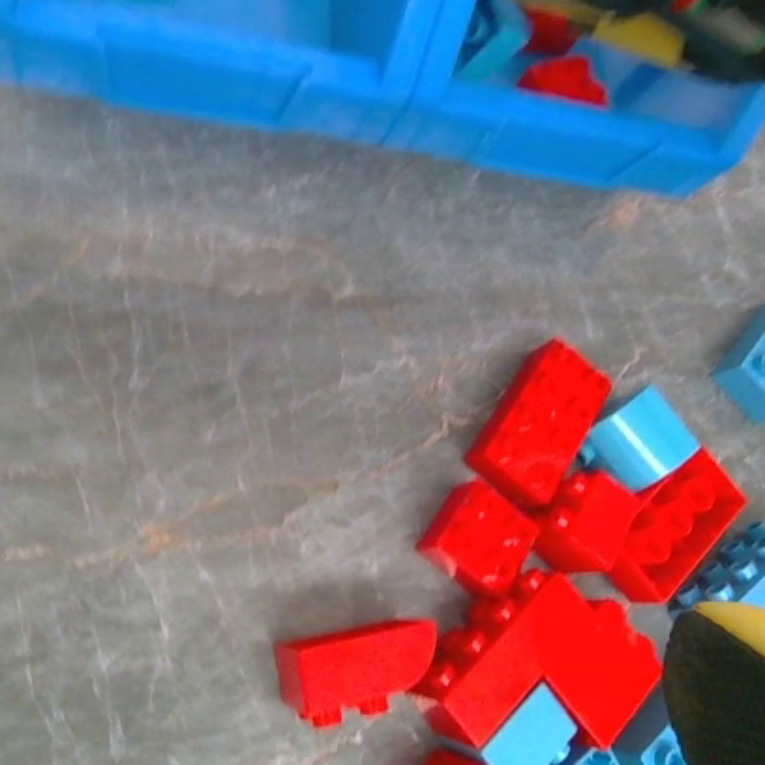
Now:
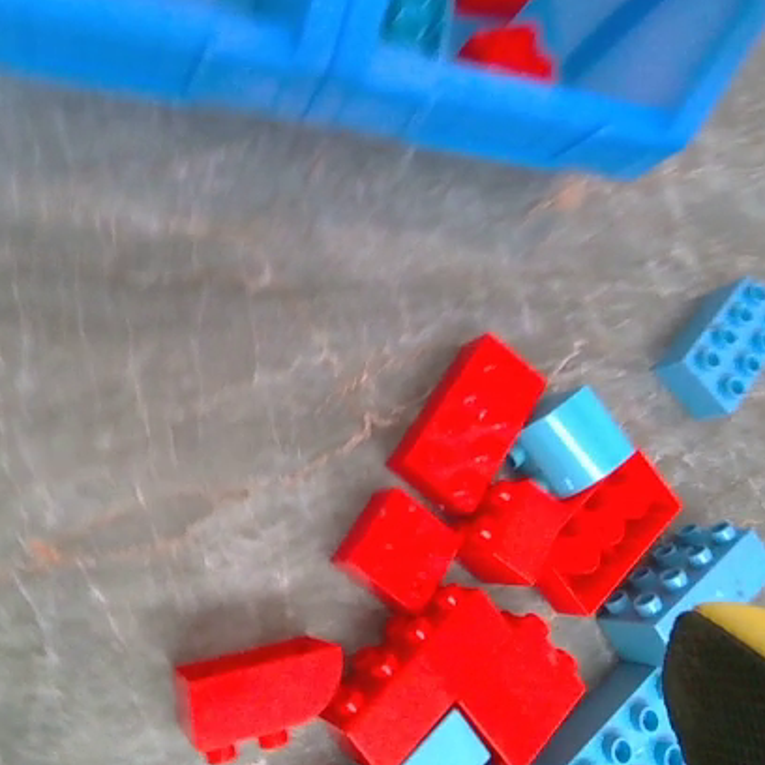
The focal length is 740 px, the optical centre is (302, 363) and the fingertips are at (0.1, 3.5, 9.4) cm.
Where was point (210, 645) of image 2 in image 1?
[307, 624]
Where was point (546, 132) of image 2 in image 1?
[604, 152]
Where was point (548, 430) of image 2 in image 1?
[615, 429]
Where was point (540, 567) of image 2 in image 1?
[615, 555]
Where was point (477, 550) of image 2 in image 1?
[554, 538]
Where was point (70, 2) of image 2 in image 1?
[185, 43]
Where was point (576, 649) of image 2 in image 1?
[654, 634]
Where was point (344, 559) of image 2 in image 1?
[428, 547]
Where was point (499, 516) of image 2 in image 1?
[574, 507]
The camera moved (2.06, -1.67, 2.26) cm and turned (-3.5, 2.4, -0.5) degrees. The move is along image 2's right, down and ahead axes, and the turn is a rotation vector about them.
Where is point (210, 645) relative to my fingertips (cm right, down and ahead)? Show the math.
Same point in image 1: (307, 624)
Lens distortion: small
With the camera's turn undone = (307, 624) rotated by (3.5, -2.4, 0.5) degrees = (274, 574)
Shift in y = 574 - 645 = -71 px
Pixels from centre = 574 - 363 = 211 px
Depth = (focal length * move down - pixels from centre * move ahead) / shift = (740 * (-1.67) - 211 * 2.26) / (-71) = (-1235.8 - 476.86) / (-71) = -1712.66 / (-71) = 24.1 cm
Right of the camera = (x - centre x) * depth / focal length = (210 - 302) * 24.1 / 740 = -3.0 cm
Down from the camera = (y - centre y) * depth / focal length = (645 - 363) * 24.1 / 740 = 9.2 cm
From the fingertips = (right, down, depth) - fingertips = (-3.0, 9.2, 24.1) - (0.1, 3.5, 9.4) = (-3.1, 5.7, 14.7) cm
Between the fingers? no
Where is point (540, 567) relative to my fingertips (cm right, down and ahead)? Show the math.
Same point in image 1: (615, 555)
Lens distortion: small
With the camera's turn undone = (615, 555) rotated by (3.5, -2.4, 0.5) degrees = (574, 507)
Shift in y = 507 - 567 = -60 px
Pixels from centre = 507 - 363 = 144 px
Depth = (focal length * move down - pixels from centre * move ahead) / shift = (740 * (-1.67) - 144 * 2.26) / (-60) = (-1235.8 - 325.44) / (-60) = -1561.24 / (-60) = 26.0 cm
Right of the camera = (x - centre x) * depth / focal length = (540 - 302) * 26.0 / 740 = 8.4 cm
Down from the camera = (y - centre y) * depth / focal length = (567 - 363) * 26.0 / 740 = 7.2 cm
From the fingertips = (right, down, depth) - fingertips = (8.4, 7.2, 26.0) - (0.1, 3.5, 9.4) = (8.3, 3.7, 16.6) cm
Between the fingers? no
